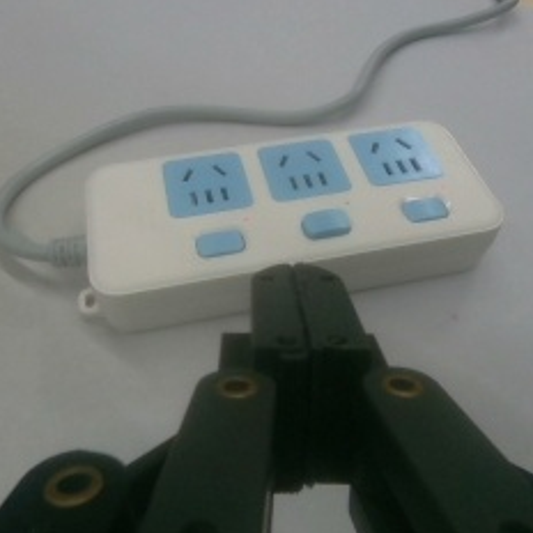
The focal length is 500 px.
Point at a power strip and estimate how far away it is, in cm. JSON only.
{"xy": [368, 203], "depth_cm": 20.2}
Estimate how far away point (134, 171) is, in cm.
21.3
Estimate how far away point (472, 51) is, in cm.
32.1
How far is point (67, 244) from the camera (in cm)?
20.1
